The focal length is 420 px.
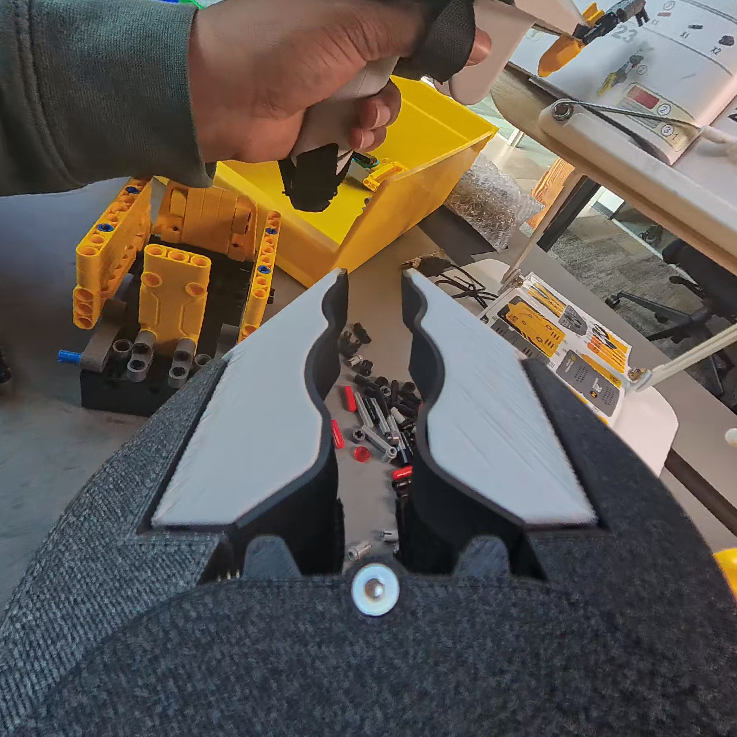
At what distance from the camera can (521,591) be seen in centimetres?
5.5

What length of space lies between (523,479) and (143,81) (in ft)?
0.66

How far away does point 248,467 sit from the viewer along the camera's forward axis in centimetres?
7.4

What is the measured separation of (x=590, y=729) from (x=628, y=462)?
0.133ft

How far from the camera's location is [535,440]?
0.253 ft

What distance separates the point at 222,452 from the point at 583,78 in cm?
27.8

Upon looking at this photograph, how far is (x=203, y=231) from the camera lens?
22.7 cm

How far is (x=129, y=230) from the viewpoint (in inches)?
7.49

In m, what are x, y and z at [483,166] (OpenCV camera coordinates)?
(0.138, -0.245, 0.480)

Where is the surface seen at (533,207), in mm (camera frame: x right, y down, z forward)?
(201, -198, 492)

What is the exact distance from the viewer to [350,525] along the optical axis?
209 mm

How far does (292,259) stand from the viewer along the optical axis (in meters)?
0.28

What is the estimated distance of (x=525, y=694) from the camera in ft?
0.16

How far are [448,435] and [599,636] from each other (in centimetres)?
3.5

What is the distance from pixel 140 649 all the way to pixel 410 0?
0.23 metres

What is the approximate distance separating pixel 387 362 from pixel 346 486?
9.3cm

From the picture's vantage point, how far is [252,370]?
9.2 cm

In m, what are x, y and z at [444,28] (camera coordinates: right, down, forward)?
(0.033, -0.148, 0.166)
